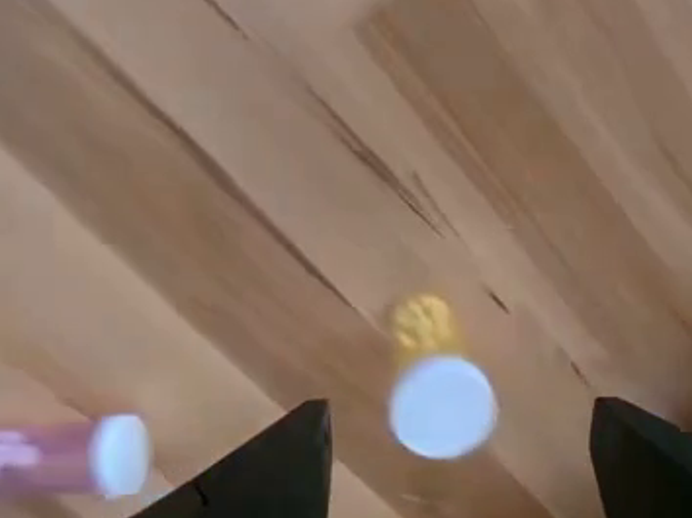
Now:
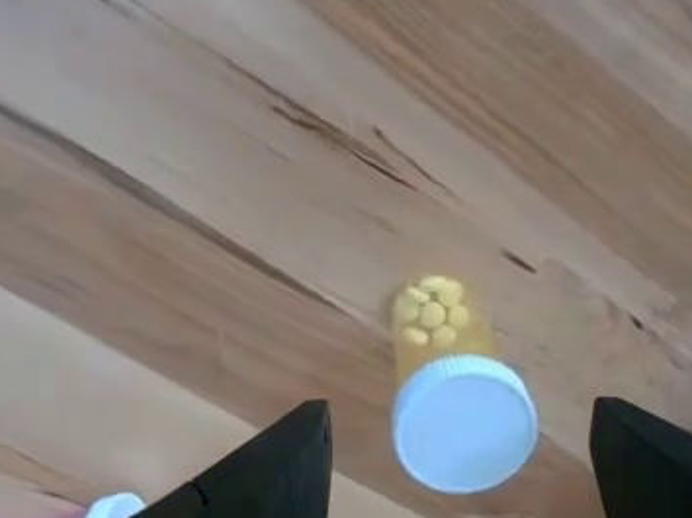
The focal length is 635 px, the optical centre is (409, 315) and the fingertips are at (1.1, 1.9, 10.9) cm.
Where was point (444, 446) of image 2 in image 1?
[427, 419]
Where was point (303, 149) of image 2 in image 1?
[356, 176]
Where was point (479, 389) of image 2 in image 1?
[461, 383]
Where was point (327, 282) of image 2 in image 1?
[347, 282]
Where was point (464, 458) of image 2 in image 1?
[437, 430]
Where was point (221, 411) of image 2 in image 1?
[232, 366]
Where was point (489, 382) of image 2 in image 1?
[472, 381]
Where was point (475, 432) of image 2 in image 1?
[450, 414]
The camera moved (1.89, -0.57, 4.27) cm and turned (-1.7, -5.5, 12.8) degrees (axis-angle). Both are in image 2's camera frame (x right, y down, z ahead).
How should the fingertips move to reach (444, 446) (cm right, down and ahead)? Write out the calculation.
Same point in image 1: (427, 419)
Lens distortion: small
Corrected for the turn = (427, 419) rotated by (1.7, 5.5, -12.8) degrees = (508, 387)
Parallax in x = 508 - 444 = 64 px
Pixels from centre = 508 - 409 = 99 px
Depth = (focal length * move right - pixels from centre * move ahead) / parallax = (635 * 1.89 - 99 * 4.27) / 64 = (1200.15 - 422.73) / 64 = 777.42 / 64 = 12.1 cm
Right of the camera = (x - centre x) * depth / focal length = (444 - 409) * 12.1 / 635 = 0.7 cm
Down from the camera = (y - centre y) * depth / focal length = (446 - 315) * 12.1 / 635 = 2.5 cm
From the fingertips = (right, down, depth) - fingertips = (0.7, 2.5, 12.1) - (1.1, 1.9, 10.9) = (-0.4, 0.6, 1.2) cm
Is that point where the fingertips would close? maybe
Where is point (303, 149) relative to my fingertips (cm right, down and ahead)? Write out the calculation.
Same point in image 1: (356, 176)
Lens distortion: small
Corrected for the turn = (356, 176) rotated by (1.7, 5.5, -12.8) degrees = (385, 166)
Parallax in x = 385 - 303 = 82 px
Pixels from centre = 385 - 409 = -24 px
Depth = (focal length * move right - pixels from centre * move ahead) / parallax = (635 * 1.89 - (-24) * 4.27) / 82 = (1200.15 - (-102.48)) / 82 = 1302.63 / 82 = 15.9 cm
Right of the camera = (x - centre x) * depth / focal length = (303 - 409) * 15.9 / 635 = -2.7 cm
Down from the camera = (y - centre y) * depth / focal length = (149 - 315) * 15.9 / 635 = -4.2 cm
From the fingertips = (right, down, depth) - fingertips = (-2.7, -4.2, 15.9) - (1.1, 1.9, 10.9) = (-3.8, -6.1, 5.0) cm
Is that point where the fingertips would close? no
